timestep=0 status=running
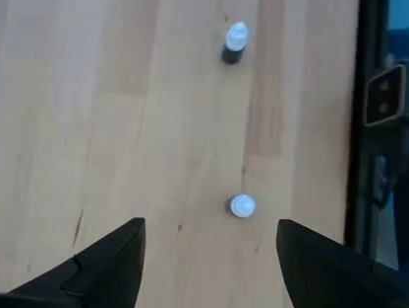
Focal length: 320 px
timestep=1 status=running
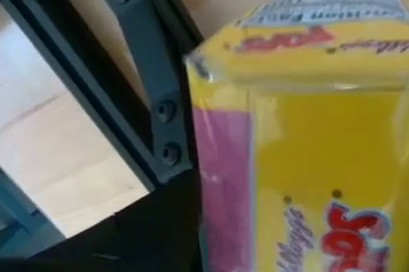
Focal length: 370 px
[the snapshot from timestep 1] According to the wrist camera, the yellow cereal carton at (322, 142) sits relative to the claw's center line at 3.3 centimeters up.
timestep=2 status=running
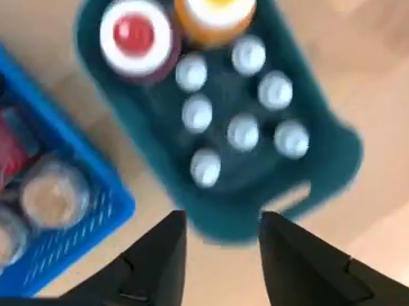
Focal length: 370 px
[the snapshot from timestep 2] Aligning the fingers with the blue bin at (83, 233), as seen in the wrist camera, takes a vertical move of 5.2 centimeters down.
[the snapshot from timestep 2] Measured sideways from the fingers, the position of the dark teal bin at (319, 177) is 6.5 centimeters right.
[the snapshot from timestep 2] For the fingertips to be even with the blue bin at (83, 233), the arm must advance 8.4 centimeters.
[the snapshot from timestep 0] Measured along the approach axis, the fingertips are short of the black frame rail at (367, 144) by 18.0 centimeters.
